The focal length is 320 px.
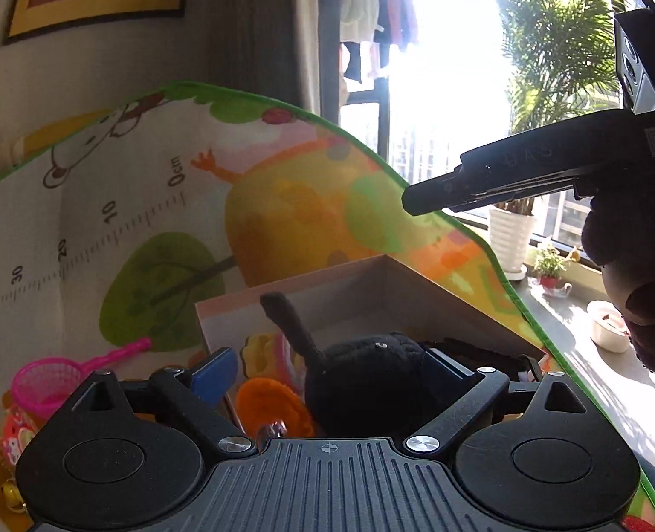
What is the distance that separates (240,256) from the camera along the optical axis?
33.3cm

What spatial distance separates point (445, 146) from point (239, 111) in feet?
7.629

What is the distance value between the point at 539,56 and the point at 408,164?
1580 mm

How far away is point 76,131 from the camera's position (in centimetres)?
41.5

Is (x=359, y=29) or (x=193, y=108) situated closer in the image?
(x=193, y=108)

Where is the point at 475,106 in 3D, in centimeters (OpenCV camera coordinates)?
(104.7, -113.9, 188.8)

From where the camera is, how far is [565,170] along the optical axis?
9.1 centimetres

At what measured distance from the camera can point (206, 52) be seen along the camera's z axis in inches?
36.00

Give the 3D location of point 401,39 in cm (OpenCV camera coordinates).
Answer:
(47.7, -146.5, 163.5)

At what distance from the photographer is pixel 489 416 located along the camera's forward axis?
74mm

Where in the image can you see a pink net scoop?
(50, 383)

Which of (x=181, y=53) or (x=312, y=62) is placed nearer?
(x=312, y=62)

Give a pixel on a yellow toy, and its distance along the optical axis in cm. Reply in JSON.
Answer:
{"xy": [259, 353], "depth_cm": 23.6}

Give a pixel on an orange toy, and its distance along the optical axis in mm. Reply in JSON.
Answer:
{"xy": [271, 402], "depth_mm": 197}

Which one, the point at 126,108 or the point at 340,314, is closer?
the point at 340,314

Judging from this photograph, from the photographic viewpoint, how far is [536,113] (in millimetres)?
1355

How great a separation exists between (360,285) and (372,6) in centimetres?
182.5

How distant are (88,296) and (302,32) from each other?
0.652 m

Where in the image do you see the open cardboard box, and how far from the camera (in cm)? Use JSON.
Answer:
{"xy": [382, 266], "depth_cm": 32.5}

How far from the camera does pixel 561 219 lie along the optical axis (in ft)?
5.656

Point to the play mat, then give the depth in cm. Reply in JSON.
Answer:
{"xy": [126, 215], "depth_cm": 34.0}

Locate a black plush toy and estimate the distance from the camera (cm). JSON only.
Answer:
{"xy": [361, 381], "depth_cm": 18.0}

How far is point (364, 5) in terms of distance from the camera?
1.296 meters
